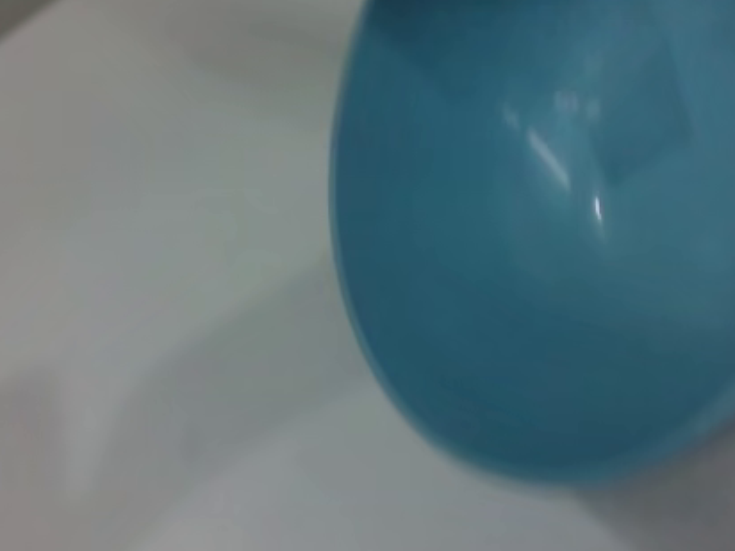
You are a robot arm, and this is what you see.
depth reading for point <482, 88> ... 12.1 in
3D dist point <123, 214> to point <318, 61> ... 4.3 in
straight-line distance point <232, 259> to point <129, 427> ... 3.0 in
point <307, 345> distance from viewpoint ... 15.4 in
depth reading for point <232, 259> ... 17.0 in
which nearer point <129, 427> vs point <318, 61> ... Point <129, 427>
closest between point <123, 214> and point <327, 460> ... Point <327, 460>
